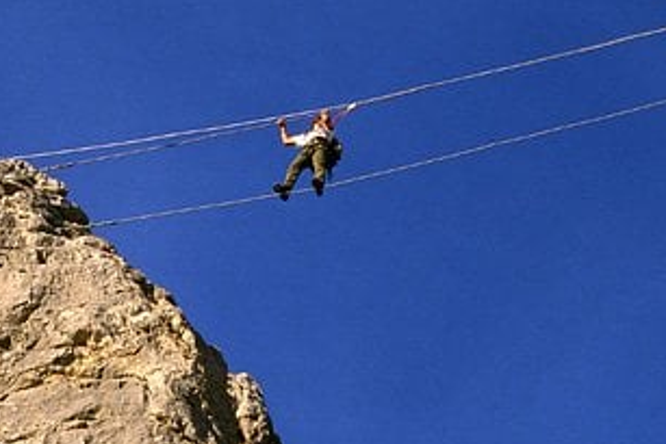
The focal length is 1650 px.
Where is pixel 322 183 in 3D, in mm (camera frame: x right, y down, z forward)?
(-180, -638, 26887)

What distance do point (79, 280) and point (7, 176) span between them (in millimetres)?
5070

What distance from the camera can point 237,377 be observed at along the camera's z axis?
85.2 ft

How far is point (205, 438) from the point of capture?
2285cm

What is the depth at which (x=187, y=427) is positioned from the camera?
2270 centimetres

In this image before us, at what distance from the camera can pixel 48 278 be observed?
25961mm

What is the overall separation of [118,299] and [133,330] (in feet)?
3.00

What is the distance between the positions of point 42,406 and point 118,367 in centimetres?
132

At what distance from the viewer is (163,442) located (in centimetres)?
2217

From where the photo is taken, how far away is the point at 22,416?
23038 mm

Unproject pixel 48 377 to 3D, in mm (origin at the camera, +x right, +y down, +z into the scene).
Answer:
(-4115, 2257, 23943)

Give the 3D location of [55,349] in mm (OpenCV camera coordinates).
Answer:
(-4087, 1879, 24318)

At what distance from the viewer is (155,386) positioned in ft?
76.1

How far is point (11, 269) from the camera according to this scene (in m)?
26.2

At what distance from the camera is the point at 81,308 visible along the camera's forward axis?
25063 mm
